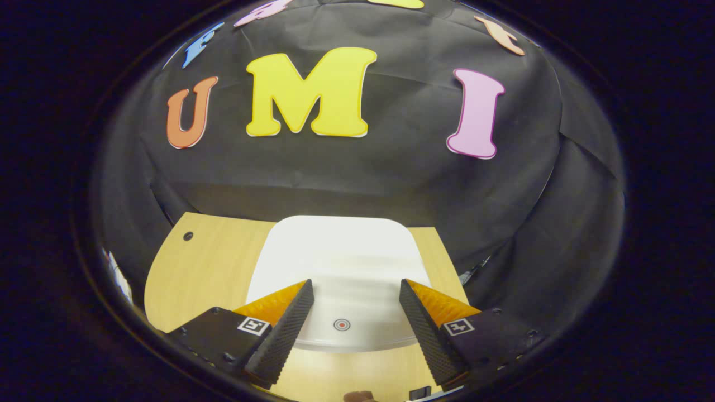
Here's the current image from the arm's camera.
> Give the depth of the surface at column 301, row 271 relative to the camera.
About 7.3 in
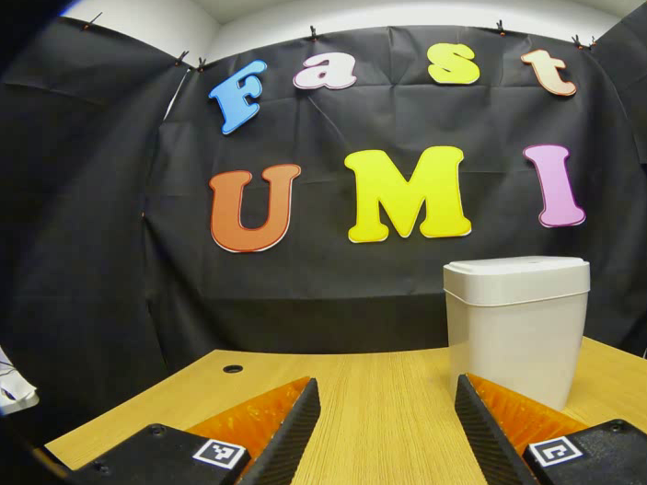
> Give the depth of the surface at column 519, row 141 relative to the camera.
About 27.8 in
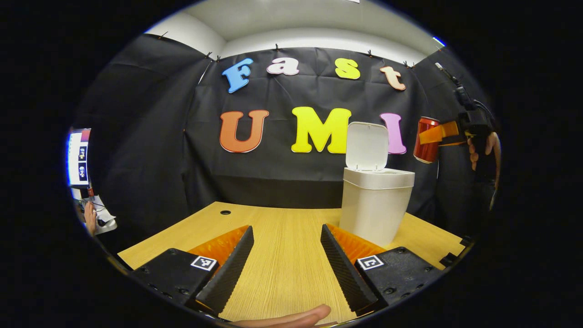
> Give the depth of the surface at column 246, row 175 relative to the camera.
About 29.0 in
